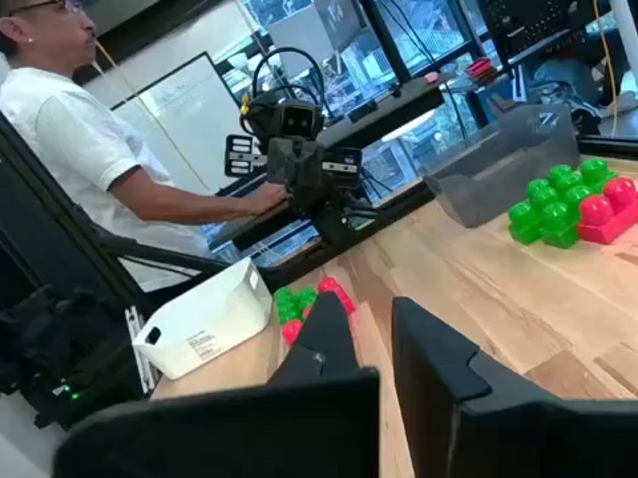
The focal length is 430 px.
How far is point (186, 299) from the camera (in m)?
0.735
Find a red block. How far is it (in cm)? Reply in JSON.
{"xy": [616, 211], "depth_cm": 40.8}
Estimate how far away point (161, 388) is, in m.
0.652
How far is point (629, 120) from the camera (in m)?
2.766
